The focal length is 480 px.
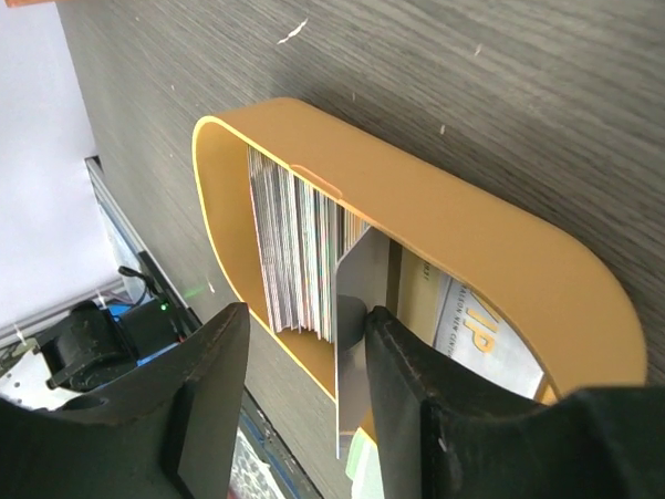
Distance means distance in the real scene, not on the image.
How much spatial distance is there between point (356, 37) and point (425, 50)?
0.031m

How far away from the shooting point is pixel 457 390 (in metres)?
0.079

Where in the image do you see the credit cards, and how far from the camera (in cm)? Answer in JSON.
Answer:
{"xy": [293, 249], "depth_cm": 18.2}

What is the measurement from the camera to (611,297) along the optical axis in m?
0.117

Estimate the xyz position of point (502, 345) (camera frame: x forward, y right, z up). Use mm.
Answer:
(160, 56, -32)

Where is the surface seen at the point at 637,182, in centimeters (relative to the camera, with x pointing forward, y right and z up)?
(11.3, 7.1, 1.6)

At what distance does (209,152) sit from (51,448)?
179mm

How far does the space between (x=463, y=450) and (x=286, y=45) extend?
0.188m

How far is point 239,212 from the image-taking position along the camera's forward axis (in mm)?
230

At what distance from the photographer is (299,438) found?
1.339 feet

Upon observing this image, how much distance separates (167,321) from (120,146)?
0.209 meters

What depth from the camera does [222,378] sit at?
0.096 metres

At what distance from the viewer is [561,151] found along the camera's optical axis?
4.90 inches

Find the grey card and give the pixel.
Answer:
(362,282)

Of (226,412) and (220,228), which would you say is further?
(220,228)

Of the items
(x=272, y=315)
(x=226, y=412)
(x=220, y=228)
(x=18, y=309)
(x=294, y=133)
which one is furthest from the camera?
(x=18, y=309)

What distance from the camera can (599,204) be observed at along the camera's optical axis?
122mm

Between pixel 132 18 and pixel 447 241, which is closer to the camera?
pixel 447 241

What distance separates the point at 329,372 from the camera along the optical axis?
200mm

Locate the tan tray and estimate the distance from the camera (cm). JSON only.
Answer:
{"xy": [470, 238], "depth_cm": 12.1}
